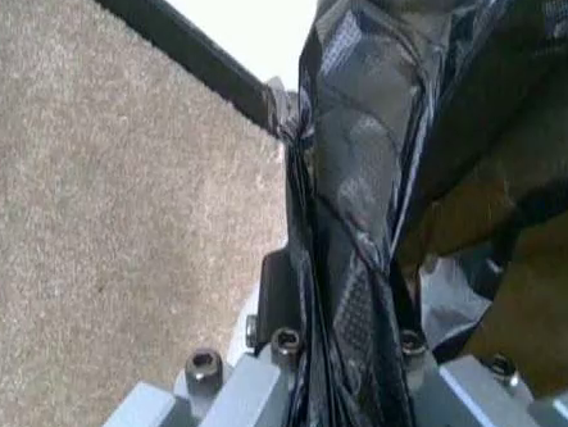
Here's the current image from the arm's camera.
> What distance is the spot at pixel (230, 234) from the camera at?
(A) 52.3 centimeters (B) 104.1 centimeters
A
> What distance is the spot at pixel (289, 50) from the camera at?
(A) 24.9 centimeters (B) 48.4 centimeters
B
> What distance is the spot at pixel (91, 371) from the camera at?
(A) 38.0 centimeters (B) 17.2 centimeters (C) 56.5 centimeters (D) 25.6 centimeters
A
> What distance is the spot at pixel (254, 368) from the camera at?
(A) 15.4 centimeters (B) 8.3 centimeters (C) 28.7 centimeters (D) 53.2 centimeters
B
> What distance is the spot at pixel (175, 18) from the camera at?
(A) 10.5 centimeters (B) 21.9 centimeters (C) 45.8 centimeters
C
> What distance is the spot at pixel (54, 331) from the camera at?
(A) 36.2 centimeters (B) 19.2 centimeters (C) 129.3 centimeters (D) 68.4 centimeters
A
